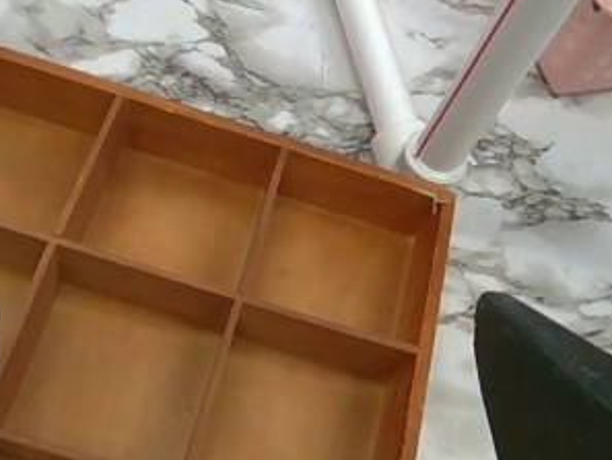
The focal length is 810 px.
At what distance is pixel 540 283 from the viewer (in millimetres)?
449

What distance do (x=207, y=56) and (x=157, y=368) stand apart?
0.189 m

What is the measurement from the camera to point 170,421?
367mm

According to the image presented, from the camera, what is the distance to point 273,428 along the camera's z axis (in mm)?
377

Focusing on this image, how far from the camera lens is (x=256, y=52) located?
18.75 inches

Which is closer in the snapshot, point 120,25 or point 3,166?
point 3,166

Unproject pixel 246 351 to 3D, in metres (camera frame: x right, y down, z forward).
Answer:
(-0.029, 0.058, 0.389)

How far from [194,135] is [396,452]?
17.8 centimetres

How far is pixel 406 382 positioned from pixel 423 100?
0.636 feet

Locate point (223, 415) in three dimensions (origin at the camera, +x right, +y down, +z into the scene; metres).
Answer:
(-0.038, 0.085, 0.374)

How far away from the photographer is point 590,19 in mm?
451

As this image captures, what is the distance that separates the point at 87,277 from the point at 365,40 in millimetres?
212

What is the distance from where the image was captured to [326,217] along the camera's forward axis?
0.431 metres

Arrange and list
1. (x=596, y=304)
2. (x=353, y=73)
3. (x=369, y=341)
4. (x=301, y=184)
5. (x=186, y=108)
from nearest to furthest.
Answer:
(x=369, y=341) → (x=186, y=108) → (x=301, y=184) → (x=596, y=304) → (x=353, y=73)

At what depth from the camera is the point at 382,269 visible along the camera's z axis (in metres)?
0.425

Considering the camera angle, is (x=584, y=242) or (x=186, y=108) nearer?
(x=186, y=108)

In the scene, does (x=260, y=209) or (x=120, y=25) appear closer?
(x=260, y=209)

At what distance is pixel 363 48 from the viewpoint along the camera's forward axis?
465mm

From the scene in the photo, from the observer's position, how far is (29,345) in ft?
1.154

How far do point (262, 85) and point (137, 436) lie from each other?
0.211 meters

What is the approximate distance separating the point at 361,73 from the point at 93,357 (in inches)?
8.65

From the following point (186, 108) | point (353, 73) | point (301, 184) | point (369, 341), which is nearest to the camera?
point (369, 341)

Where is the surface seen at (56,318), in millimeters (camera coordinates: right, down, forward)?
(-117, 41, 375)
